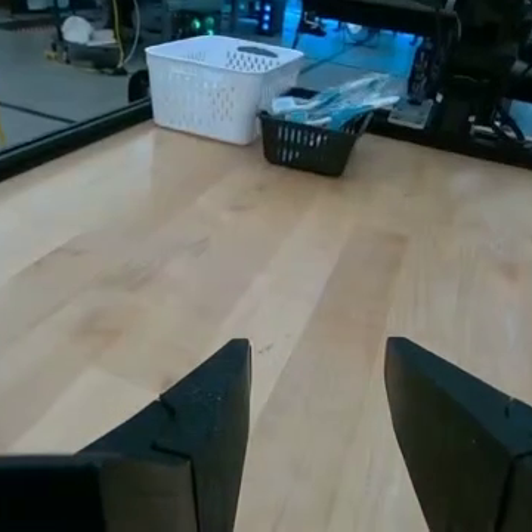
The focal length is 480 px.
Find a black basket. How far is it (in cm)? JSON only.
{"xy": [312, 148], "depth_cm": 50.2}
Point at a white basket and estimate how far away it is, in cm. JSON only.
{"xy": [219, 76], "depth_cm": 51.6}
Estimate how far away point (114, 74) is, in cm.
403.6
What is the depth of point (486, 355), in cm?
30.2
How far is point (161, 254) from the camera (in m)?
0.35
